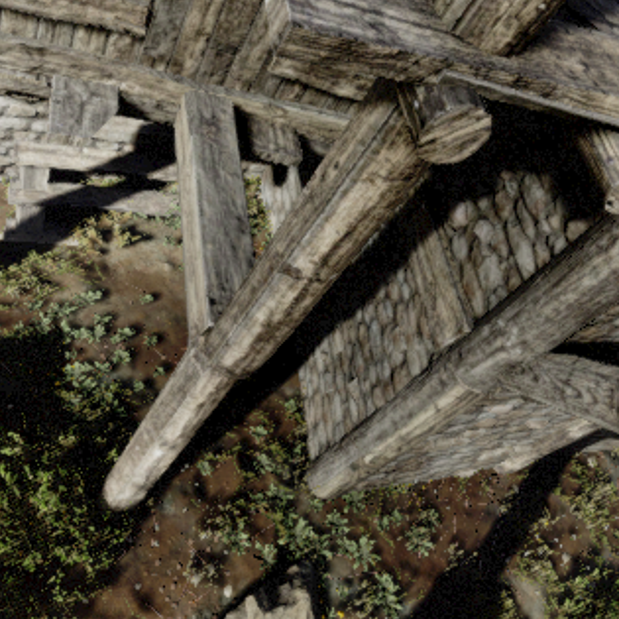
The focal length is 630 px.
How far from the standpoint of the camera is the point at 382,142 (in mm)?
2695

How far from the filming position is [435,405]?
18.9 ft

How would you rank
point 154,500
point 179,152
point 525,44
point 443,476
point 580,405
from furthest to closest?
point 443,476 > point 154,500 > point 179,152 > point 580,405 > point 525,44

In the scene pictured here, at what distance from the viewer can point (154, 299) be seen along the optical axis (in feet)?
28.7

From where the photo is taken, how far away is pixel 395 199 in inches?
118

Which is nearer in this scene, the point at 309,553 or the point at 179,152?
the point at 179,152

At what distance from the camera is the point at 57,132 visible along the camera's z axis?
491cm

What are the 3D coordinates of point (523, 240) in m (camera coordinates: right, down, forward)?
(1.72, -0.56, 4.84)

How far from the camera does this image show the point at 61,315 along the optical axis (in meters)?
8.27

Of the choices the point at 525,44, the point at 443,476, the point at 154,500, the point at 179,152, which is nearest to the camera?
the point at 525,44

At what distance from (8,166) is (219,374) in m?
6.12

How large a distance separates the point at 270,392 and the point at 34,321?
9.87ft

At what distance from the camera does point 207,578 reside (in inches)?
283

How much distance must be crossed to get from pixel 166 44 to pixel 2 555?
497 cm

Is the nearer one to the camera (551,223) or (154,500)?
(551,223)

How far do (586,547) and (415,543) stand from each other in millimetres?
2575

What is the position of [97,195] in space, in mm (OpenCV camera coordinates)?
(-2906, -1632, 9010)

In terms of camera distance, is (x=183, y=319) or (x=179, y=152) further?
(x=183, y=319)

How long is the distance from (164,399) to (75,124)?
225 cm

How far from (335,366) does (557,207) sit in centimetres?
374

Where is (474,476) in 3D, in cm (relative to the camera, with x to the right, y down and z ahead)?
(225, 220, 856)

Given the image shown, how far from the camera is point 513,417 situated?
672 centimetres

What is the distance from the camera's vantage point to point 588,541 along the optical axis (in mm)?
8593
